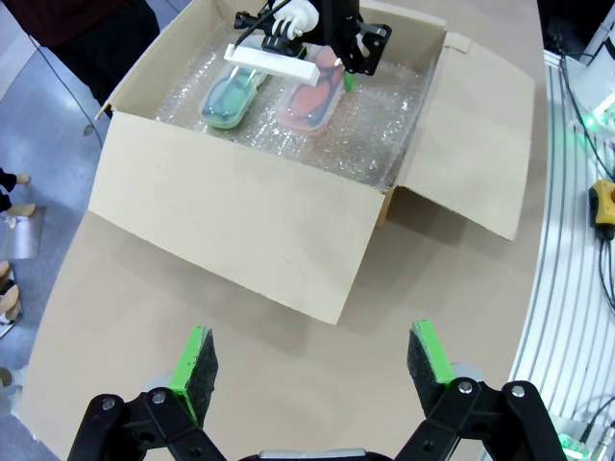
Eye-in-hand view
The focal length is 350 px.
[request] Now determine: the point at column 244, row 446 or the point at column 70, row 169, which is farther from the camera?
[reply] The point at column 70, row 169, by depth.
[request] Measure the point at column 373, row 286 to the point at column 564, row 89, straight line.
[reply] They're about 702 mm apart.
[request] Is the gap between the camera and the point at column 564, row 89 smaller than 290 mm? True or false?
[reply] False
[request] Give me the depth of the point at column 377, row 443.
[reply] Estimated at 317 mm.
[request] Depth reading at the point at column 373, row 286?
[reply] 370 mm or so.
